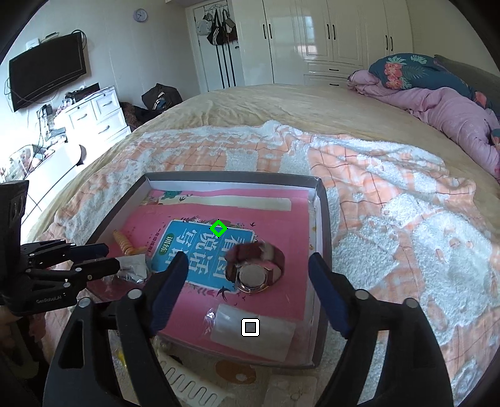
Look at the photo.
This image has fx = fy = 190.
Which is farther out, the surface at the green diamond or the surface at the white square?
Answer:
The surface at the green diamond
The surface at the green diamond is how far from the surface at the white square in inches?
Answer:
5.3 in
